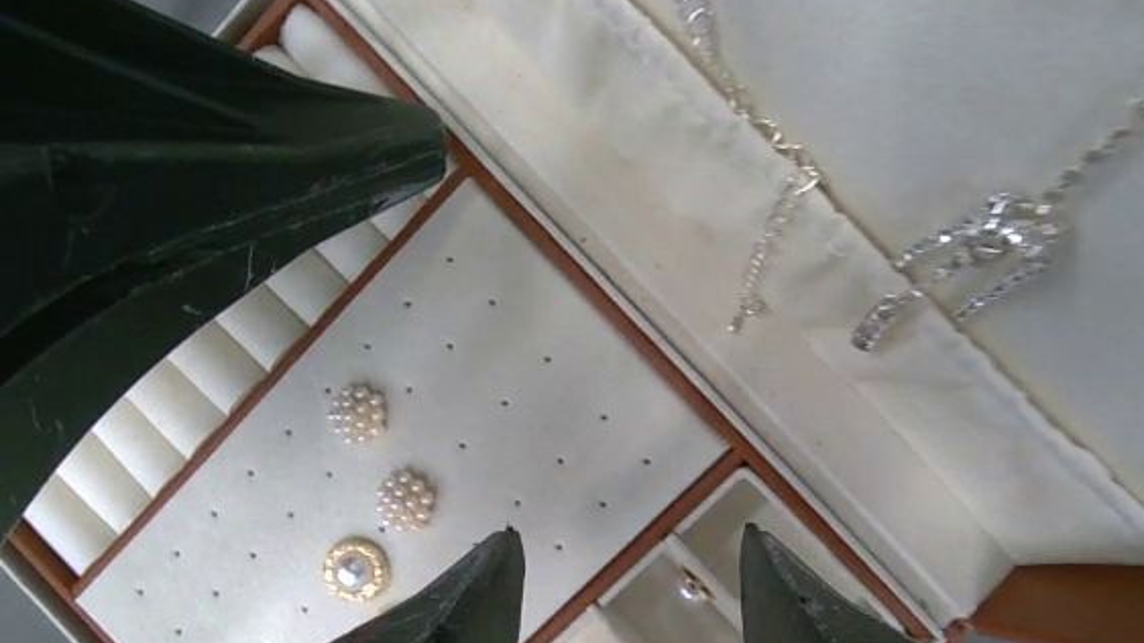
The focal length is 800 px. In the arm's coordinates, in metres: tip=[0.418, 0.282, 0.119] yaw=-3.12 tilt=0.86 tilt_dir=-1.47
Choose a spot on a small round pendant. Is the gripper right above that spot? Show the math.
Small round pendant: at (355, 568)
Spot straight below the gripper: (648, 526)
Error right in the picture: about -0.072 m
Error up in the picture: about -0.012 m
Picture right, in the arm's axes = (cos(yaw), sin(yaw)) = (cos(-3.12), sin(-3.12)) = (-1.000, -0.022)
Picture up, in the arm's axes = (-sin(yaw), cos(yaw)) = (0.022, -1.000)
Move = error right * picture right + error up * picture up = -0.072 * (-1.000, -0.022) + (-0.012) * (0.022, -1.000) = (0.072, 0.014) m
New position = tip + move = (0.418, 0.282) + (0.072, 0.014) = (0.490, 0.296) m
Distance to move = sqrt(0.072^2 + 0.014^2) = 0.073 m
Lined up (within 0.02 m)? 0.073 >= 0.02, so no
